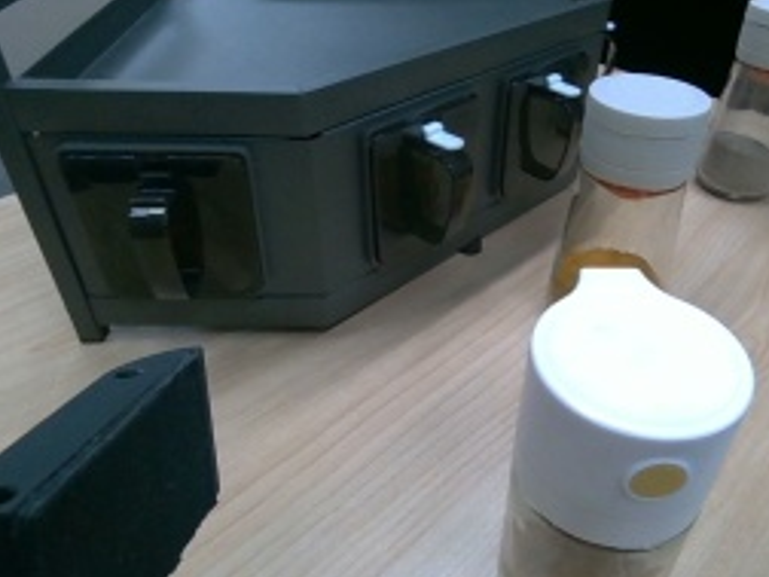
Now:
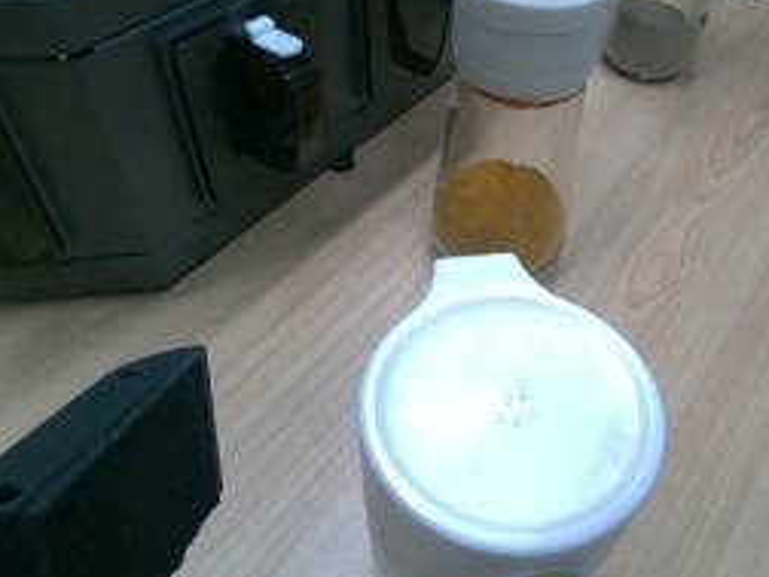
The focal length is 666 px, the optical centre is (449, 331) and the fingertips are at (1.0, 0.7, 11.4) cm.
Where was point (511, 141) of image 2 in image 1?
[621, 229]
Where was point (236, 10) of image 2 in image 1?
[416, 117]
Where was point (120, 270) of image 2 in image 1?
[297, 308]
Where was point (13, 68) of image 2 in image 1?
[266, 145]
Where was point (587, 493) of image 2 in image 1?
[698, 408]
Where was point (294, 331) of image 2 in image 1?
[428, 370]
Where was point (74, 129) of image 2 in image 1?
[290, 190]
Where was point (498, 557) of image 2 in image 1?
[627, 438]
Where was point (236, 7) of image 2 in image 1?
[416, 115]
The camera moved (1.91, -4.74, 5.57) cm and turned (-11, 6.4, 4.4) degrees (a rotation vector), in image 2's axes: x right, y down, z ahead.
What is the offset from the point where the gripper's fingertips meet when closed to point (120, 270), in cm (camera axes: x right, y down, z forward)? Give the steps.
Match in image 1: (297, 308)
Lens distortion: small
Without the rotation = (297, 308) rotated by (11, -6.4, -4.4) degrees = (205, 190)
Shift in x = 205 − 120 = 85 px
Pixels from centre = 205 − 449 = -244 px
Depth = (focal length × move right − pixels from centre × move ahead) / shift = (666 × 1.91 − (-244) × 5.57) / 85 = (1272.06 − (-1359.08)) / 85 = 2631.14 / 85 = 31.0 cm
Right of the camera = (x − centre x) × depth / focal length = (120 − 449) × 31.0 / 666 = -15.3 cm
Down from the camera = (y − centre y) × depth / focal length = (270 − 331) × 31.0 / 666 = -2.8 cm
From the fingertips = (right, down, depth) − fingertips = (-15.3, -2.8, 31.0) − (1.0, 0.7, 11.4) = (-16.3, -3.5, 19.6) cm
Between the fingers? no
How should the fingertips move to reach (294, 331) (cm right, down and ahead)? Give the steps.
Match in image 1: (428, 370)
Lens distortion: small
Without the rotation = (428, 370) rotated by (11, -6.4, -4.4) degrees = (351, 246)
Shift in y = 246 − 331 = -85 px
Pixels from centre = 246 − 331 = -85 px
Depth = (focal length × move down − pixels from centre × move ahead) / shift = (666 × (-4.74) − (-85) × 5.57) / (-85) = (-3156.84 − (-473.45)) / (-85) = -2683.39 / (-85) = 31.6 cm
Right of the camera = (x − centre x) × depth / focal length = (294 − 449) × 31.6 / 666 = -7.4 cm
Down from the camera = (y − centre y) × depth / focal length = (331 − 331) × 31.6 / 666 = 0.0 cm
From the fingertips = (right, down, depth) − fingertips = (-7.4, 0.0, 31.6) − (1.0, 0.7, 11.4) = (-8.4, -0.7, 20.2) cm
Between the fingers? no
